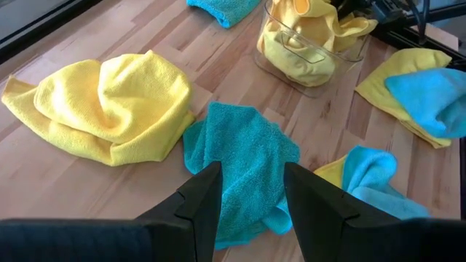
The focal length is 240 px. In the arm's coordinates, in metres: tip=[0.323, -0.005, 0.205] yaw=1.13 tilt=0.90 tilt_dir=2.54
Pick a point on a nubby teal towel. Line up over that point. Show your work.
Nubby teal towel: at (228, 11)
Spot straight below the gripper: (208, 235)
Error right in the picture: about 0.012 m
Error up in the picture: about 0.401 m
Picture right, in the arm's axes = (cos(yaw), sin(yaw)) = (cos(1.13), sin(1.13)) = (0.427, 0.904)
Picture up, in the arm's axes = (-sin(yaw), cos(yaw)) = (-0.904, 0.427)
Move = error right * picture right + error up * picture up = 0.012 * (0.427, 0.904) + 0.401 * (-0.904, 0.427) = (-0.357, 0.182) m
Target = tip + move = (0.323, -0.005) + (-0.357, 0.182) = (-0.034, 0.177) m
Length of the move = sqrt((-0.357)^2 + 0.182^2) = 0.401 m
Lined up already (within 0.02 m)? 0.401 >= 0.02, so no
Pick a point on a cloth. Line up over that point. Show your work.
Cloth: at (105, 108)
Spot straight below the gripper: (208, 235)
Error right in the picture: about -0.142 m
Error up in the picture: about 0.137 m
Picture right, in the arm's axes = (cos(yaw), sin(yaw)) = (cos(1.13), sin(1.13)) = (0.427, 0.904)
Picture up, in the arm's axes = (-sin(yaw), cos(yaw)) = (-0.904, 0.427)
Move = error right * picture right + error up * picture up = -0.142 * (0.427, 0.904) + 0.137 * (-0.904, 0.427) = (-0.184, -0.070) m
Target = tip + move = (0.323, -0.005) + (-0.184, -0.070) = (0.139, -0.075) m
Length of the move = sqrt((-0.184)^2 + (-0.070)^2) = 0.197 m
Lined up already (within 0.02 m)? 0.197 >= 0.02, so no
